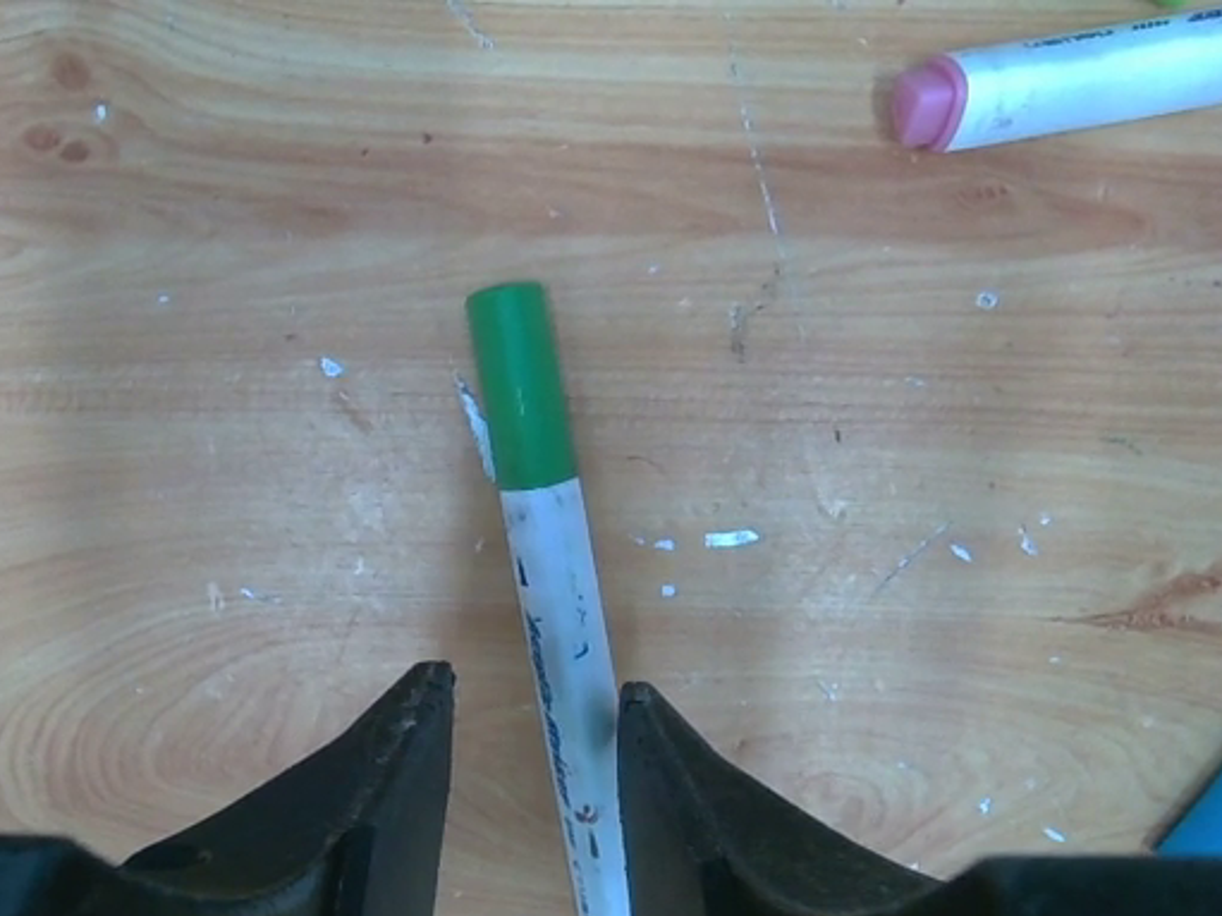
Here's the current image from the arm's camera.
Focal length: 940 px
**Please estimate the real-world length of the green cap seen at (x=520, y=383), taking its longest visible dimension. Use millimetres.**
30 mm

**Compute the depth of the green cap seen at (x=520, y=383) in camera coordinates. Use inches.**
5.5 in

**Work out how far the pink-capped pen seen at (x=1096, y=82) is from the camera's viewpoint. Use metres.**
0.130 m

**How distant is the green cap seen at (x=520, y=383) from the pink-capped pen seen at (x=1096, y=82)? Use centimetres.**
9.2 cm

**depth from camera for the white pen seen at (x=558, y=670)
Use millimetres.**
147 mm

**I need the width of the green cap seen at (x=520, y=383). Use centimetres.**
1.2 cm

